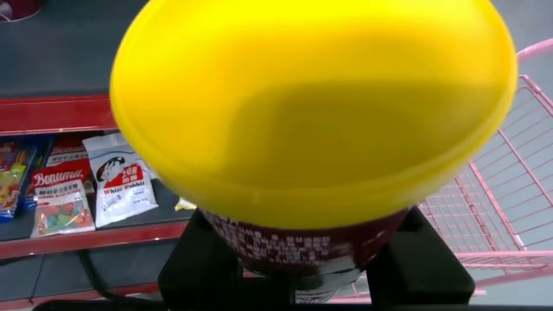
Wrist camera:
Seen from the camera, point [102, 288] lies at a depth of 91.7cm.
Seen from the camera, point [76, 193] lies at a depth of 63.8cm.
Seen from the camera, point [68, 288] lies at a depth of 91.3cm.
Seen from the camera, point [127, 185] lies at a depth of 65.3cm.
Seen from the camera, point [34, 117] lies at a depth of 30.5cm.
